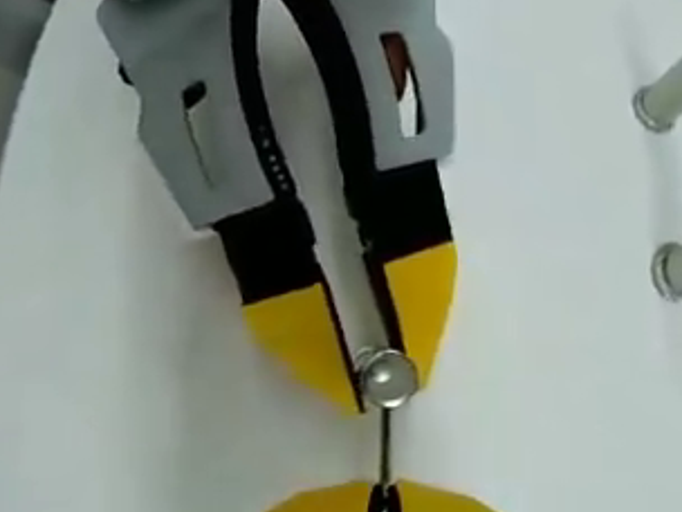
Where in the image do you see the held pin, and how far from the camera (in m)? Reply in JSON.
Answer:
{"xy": [386, 378], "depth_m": 0.107}

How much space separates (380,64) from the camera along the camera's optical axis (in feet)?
0.348

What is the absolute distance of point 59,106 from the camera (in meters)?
0.195

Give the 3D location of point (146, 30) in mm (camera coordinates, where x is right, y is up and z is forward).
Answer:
(-45, 52, 94)

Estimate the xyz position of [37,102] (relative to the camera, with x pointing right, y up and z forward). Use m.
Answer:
(-0.155, 0.079, 0.197)

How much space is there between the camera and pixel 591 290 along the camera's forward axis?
173 millimetres

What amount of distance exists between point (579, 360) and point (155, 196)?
7.14 inches

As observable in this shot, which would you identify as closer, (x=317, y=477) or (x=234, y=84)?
(x=234, y=84)

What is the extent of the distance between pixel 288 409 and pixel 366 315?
0.146ft

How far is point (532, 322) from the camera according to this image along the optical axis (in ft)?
0.558

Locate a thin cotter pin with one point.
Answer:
[386,441]

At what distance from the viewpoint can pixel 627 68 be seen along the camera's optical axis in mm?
200

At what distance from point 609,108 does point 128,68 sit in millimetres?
203

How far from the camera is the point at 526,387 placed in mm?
164

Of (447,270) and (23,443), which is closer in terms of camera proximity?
(447,270)

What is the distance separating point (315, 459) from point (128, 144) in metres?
0.149

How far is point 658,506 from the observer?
0.150 m

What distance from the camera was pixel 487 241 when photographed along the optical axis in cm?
17.8

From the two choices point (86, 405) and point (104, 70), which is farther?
point (104, 70)
